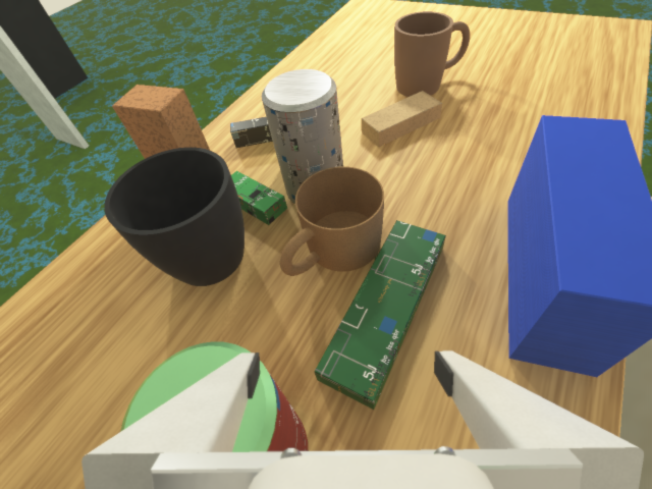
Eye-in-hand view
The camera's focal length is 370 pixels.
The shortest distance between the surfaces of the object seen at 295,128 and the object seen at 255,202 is 0.7 centimeters.
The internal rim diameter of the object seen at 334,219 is 7.3 centimeters.
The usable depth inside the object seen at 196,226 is 9.0 centimeters.
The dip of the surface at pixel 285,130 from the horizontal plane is 90 deg.
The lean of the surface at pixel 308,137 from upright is 0 deg.
